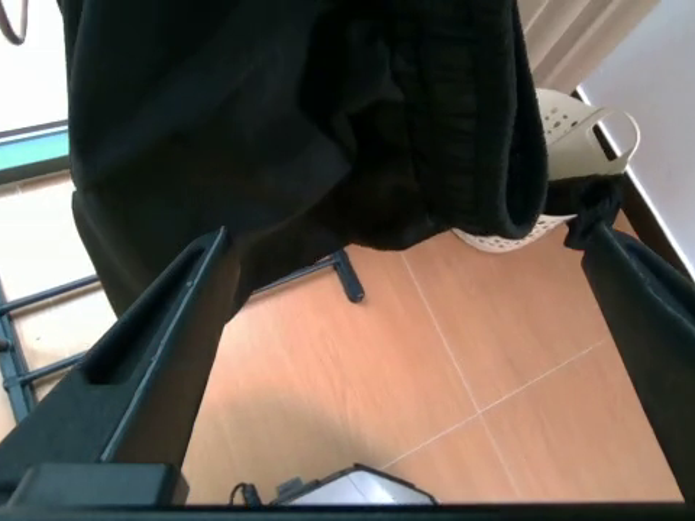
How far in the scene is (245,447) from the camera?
106.7cm

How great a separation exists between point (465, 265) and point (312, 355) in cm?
52.2

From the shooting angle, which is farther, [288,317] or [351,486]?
[288,317]

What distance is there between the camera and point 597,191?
116.2 cm

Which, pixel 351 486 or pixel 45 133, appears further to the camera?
pixel 45 133

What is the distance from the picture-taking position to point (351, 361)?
1.187 metres

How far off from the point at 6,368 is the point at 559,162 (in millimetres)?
1455

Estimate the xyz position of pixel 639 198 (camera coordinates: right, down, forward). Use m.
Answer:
(0.990, -0.210, 1.534)

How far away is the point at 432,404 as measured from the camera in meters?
1.191

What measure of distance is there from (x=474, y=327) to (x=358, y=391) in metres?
0.376

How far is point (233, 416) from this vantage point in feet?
3.559

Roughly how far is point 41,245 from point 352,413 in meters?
0.825

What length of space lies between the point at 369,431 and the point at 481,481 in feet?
1.010

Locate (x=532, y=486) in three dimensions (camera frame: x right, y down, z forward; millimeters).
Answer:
(469, 577, 1165)

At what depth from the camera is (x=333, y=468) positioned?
1090 mm

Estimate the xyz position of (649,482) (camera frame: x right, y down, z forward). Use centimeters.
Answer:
(82.7, 61.1, 123.0)

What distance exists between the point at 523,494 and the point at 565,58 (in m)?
1.090

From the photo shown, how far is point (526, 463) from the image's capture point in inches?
46.55

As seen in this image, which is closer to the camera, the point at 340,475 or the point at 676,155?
the point at 340,475

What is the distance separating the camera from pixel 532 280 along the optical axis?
1401 mm

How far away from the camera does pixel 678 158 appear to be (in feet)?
4.550
